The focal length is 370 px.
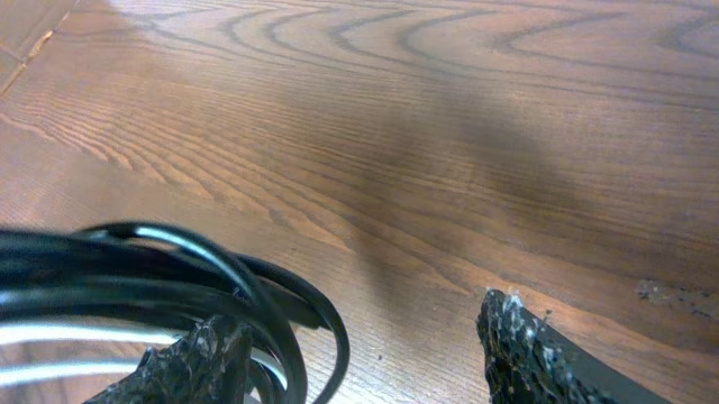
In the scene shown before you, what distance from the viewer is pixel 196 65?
528mm

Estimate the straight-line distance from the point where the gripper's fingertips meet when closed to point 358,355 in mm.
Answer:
209

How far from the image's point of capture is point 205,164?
1.427 ft

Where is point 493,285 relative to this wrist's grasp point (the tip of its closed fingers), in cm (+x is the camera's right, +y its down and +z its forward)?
(10.3, 2.9, 17.7)

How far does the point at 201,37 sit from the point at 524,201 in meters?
0.520

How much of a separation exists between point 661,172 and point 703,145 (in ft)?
0.113

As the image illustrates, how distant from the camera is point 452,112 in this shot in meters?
0.346

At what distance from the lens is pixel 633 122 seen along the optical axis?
284 mm

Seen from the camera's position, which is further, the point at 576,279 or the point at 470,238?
the point at 470,238

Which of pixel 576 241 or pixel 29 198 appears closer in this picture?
pixel 576 241

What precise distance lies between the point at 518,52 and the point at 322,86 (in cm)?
20.7

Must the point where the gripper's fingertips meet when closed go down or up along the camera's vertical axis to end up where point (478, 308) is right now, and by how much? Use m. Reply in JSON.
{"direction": "down", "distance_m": 0.045}

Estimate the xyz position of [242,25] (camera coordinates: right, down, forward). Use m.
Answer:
(-0.166, -0.256, 0.530)

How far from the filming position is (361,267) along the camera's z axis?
0.314m

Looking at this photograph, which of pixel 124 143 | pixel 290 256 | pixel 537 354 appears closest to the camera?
pixel 537 354

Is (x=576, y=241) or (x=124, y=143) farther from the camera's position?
(x=124, y=143)

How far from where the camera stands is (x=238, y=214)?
15.16 inches

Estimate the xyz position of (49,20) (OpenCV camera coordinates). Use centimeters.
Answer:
(-65.1, -38.3, 77.0)

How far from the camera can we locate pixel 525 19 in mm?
360

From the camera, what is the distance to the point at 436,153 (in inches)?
13.15

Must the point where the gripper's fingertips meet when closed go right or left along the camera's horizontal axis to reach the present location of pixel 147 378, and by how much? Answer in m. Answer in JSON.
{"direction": "left", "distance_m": 0.034}

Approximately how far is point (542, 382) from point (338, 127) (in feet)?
1.136

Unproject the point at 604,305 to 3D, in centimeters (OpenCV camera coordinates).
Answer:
(16.7, 7.1, 24.3)

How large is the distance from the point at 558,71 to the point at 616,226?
0.149 metres

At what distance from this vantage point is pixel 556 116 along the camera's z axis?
308mm

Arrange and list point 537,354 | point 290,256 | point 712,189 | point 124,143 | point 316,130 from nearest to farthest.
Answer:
1. point 537,354
2. point 712,189
3. point 290,256
4. point 316,130
5. point 124,143

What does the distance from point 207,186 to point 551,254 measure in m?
0.354
